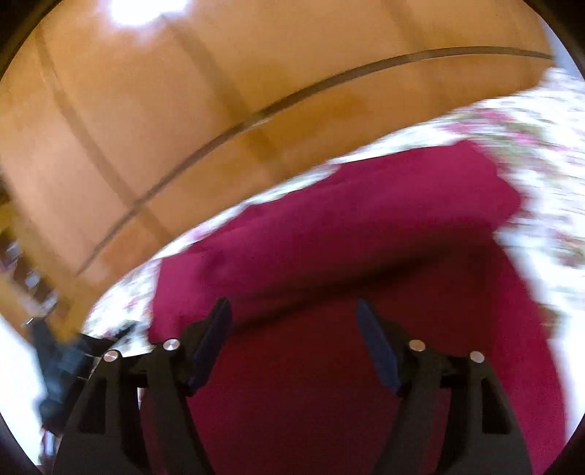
Query: What is the distance between the camera and point (309, 267)? I need it in centimeters. Tell me briefly.
Result: Around 21.2 cm.
Query: how far away is point (404, 227) from the camera in this shot
I need it in centimeters. Tell me briefly.
Result: Close to 17.9 cm.
Query: What's the length of the vector from point (246, 143) to point (207, 358)? I need it in centimeters. Tell me briefly.
Result: Around 41.7 cm, point to point.
Query: As seen in the photo, which lies farther from the camera: point (323, 154) or point (150, 213)? Tell me briefly.
Result: It would be point (150, 213).
Query: Determine whether point (207, 358) is positioned farther from the camera than point (246, 143). Answer yes or no.
Result: no
Query: Tell me the distance from the viewpoint to point (310, 302). I need it in centimeters. Tell me briefly.
Result: Depth: 19.8 cm.
